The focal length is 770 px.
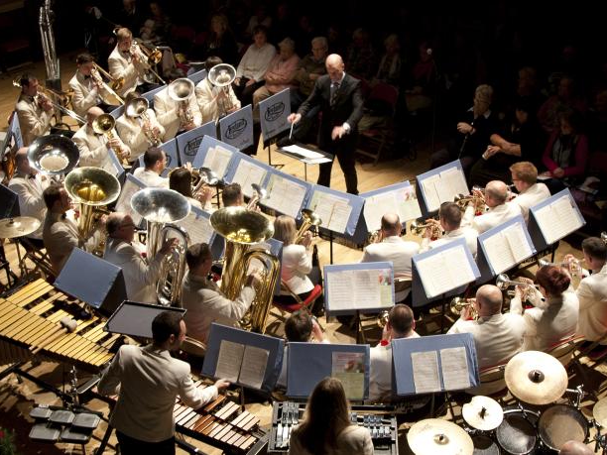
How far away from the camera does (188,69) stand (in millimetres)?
10794

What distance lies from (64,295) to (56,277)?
0.54m

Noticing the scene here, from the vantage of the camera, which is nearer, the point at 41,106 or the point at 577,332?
the point at 577,332

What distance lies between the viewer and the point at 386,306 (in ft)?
19.2

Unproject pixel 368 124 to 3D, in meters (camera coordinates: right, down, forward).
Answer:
(0.82, -1.31, 9.75)

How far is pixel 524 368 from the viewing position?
496 cm

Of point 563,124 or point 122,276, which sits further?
point 563,124

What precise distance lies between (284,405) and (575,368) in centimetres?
285

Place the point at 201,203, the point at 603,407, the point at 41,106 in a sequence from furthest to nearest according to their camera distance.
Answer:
the point at 41,106, the point at 201,203, the point at 603,407

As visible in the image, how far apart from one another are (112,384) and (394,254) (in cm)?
266

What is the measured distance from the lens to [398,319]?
519 centimetres

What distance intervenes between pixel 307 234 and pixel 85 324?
196 centimetres

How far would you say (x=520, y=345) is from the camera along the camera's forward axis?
555 centimetres

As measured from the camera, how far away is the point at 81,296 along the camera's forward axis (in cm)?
581

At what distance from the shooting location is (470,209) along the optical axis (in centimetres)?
715

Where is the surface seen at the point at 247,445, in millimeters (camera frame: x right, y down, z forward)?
(-356, 1385, 4880)

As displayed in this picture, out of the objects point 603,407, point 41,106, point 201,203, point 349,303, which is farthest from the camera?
point 41,106

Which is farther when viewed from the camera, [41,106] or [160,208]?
[41,106]

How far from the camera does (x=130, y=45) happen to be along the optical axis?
979 cm

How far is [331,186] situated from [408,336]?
413 cm

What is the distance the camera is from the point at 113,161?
7.80m

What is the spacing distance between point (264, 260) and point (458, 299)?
1587 mm

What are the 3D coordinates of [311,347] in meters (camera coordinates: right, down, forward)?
(0.06, 0.79, 5.08)
